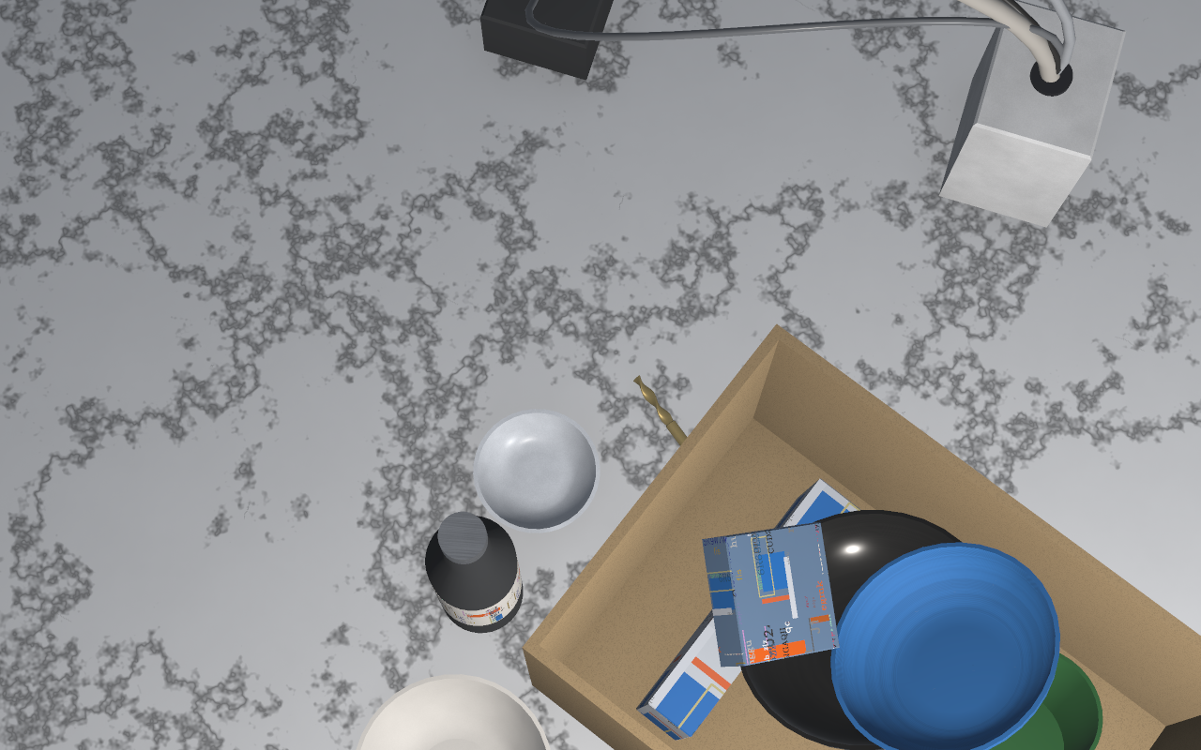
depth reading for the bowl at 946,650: 1.31 m.
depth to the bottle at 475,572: 1.31 m.
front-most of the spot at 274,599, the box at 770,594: The box at 770,594.
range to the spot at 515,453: 1.51 m.
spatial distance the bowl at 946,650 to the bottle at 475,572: 0.30 m.
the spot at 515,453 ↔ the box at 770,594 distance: 0.29 m.
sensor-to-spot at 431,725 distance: 1.46 m.
